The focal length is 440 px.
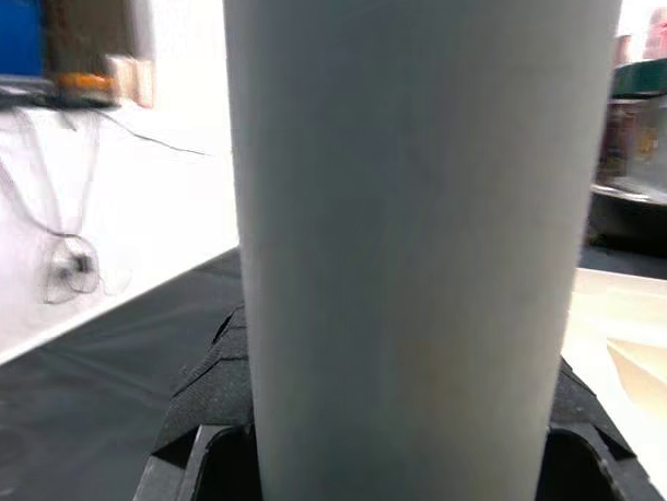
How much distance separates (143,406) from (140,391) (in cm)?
1.9

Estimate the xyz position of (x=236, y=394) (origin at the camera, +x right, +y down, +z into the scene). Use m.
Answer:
(-0.014, 0.021, 0.064)

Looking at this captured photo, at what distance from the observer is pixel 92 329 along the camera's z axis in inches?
15.79

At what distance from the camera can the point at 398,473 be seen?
0.056 m

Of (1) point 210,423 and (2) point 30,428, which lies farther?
(2) point 30,428

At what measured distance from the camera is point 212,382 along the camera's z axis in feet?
0.221

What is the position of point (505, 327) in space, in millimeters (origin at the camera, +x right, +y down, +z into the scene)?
(20, 9, 52)

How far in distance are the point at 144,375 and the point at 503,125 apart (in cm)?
36.3

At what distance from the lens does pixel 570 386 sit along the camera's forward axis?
2.86 inches

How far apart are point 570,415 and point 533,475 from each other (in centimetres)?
1.1

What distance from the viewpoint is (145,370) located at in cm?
35.3

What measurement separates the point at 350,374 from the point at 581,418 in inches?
1.50

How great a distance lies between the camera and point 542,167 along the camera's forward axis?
0.154ft

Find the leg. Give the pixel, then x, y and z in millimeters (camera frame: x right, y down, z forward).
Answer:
(420, 241), at (9, -1, 47)

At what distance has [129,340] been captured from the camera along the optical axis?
0.389 metres

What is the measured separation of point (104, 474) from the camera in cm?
26.3

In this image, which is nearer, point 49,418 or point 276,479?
point 276,479

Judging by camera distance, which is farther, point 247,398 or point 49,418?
point 49,418
